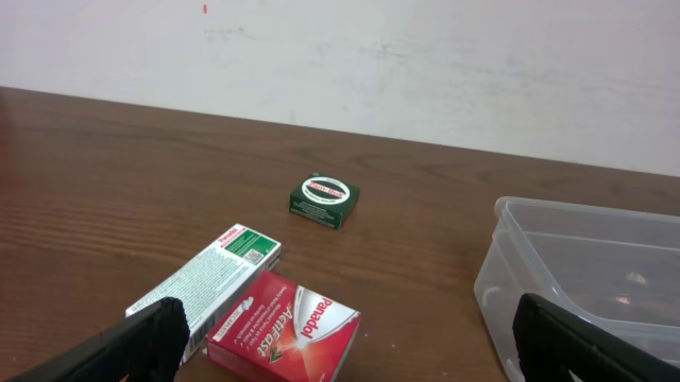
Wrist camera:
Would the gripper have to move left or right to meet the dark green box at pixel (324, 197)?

left

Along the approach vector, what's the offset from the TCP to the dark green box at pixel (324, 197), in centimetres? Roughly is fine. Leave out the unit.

28

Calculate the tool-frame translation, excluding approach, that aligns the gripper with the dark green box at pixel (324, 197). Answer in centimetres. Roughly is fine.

2 to the left, 11 down

